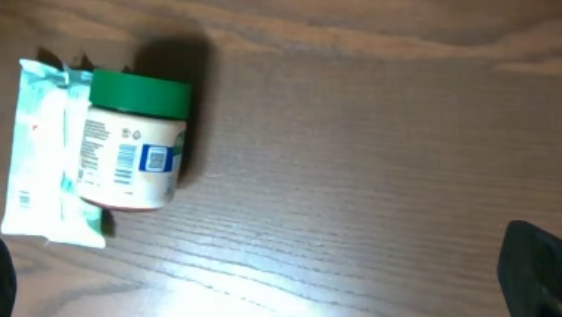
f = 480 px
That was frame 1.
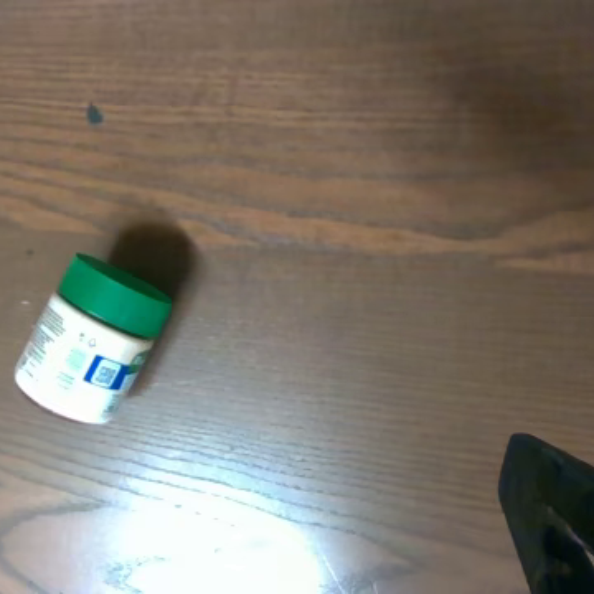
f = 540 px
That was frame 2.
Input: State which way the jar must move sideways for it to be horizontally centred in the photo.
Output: right
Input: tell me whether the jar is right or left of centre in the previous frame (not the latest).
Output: left
